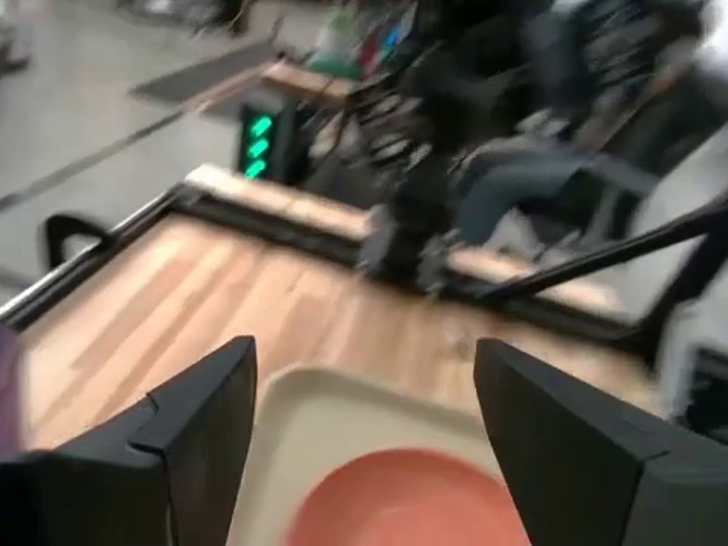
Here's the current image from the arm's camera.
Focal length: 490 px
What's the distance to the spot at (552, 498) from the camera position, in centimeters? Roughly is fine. 8 centimeters
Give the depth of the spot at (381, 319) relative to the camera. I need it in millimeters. 661 millimeters
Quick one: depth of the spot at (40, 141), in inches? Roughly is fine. 106 inches
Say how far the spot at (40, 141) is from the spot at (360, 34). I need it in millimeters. 2009 millimeters
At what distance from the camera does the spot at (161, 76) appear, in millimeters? 4060 millimeters
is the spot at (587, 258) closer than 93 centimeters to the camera yes
